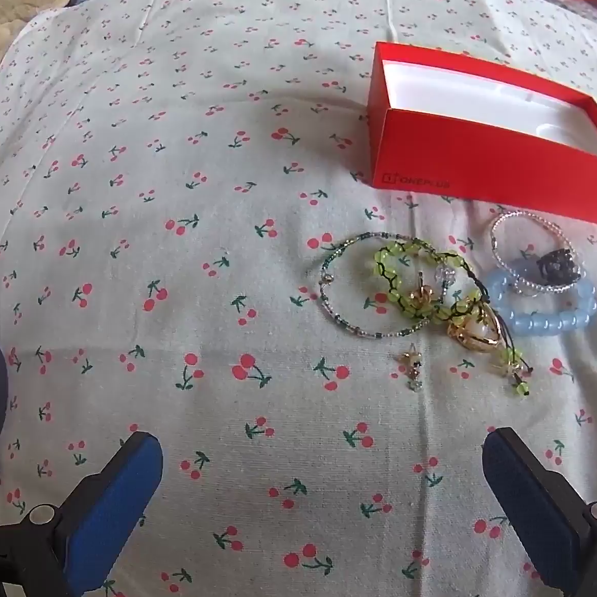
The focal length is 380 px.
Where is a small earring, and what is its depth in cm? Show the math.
Pixel: (413, 357)
Endpoints: (408, 349), (420, 389)
Apparent span = sqrt((420 - 408)^2 + (389 - 349)^2) = 42 px
Actual span ≈ 1.9 cm
Depth = focal length * actual span / apparent span = 380 * 1.9 / 42 = 17.2 cm
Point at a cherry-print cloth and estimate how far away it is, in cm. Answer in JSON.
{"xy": [149, 191], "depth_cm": 20.6}
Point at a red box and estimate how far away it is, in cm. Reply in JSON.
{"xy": [458, 129], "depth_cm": 16.9}
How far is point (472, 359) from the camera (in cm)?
16.9
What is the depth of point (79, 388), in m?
0.159
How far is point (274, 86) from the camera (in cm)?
25.1
